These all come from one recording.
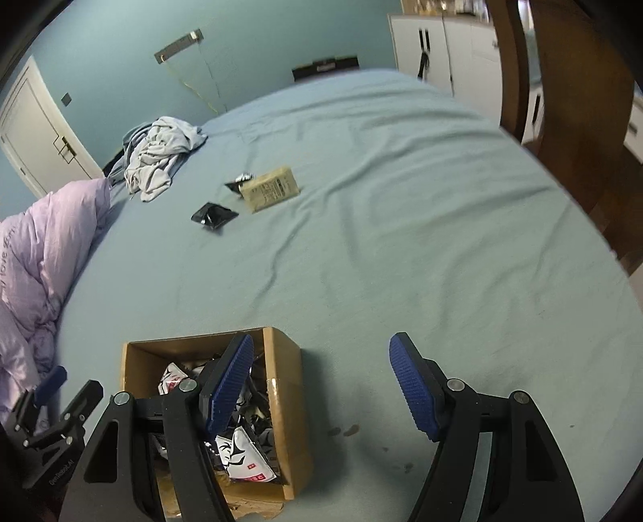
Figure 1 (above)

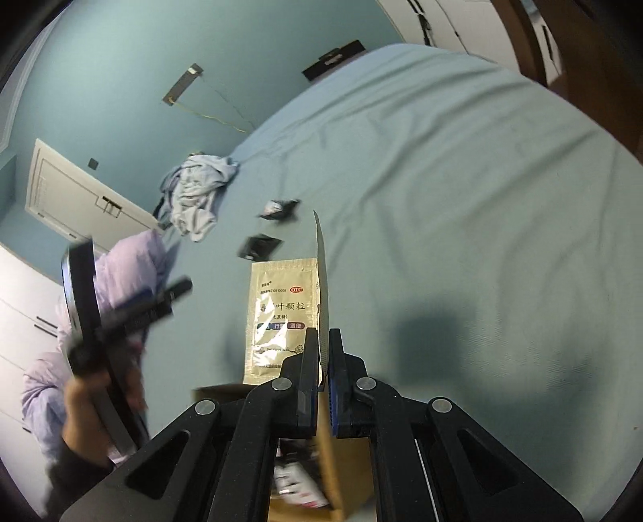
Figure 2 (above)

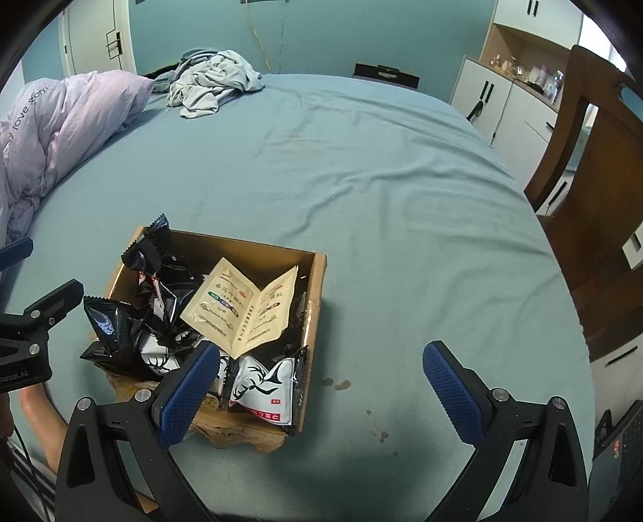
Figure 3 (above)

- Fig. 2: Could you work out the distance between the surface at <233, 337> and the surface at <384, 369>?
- Best guess: 24 cm.
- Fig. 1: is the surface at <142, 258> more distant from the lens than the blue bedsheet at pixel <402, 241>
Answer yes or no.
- Yes
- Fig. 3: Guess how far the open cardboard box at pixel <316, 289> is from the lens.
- Around 17 cm.
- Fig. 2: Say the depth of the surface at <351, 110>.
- Its depth is about 43 cm.
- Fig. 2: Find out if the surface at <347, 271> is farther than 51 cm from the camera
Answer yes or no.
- No
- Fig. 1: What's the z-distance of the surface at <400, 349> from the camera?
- I'd estimate 10 cm.
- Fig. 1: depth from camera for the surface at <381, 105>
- I'd say 46 cm.
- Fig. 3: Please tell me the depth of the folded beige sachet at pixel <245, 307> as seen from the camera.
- Roughly 19 cm.
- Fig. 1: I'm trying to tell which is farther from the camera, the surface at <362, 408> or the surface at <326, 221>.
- The surface at <326, 221>.
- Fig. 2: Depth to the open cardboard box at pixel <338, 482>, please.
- Estimated at 13 cm.
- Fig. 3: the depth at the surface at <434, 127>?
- Around 50 cm.
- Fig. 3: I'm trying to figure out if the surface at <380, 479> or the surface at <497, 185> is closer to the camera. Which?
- It's the surface at <380, 479>.
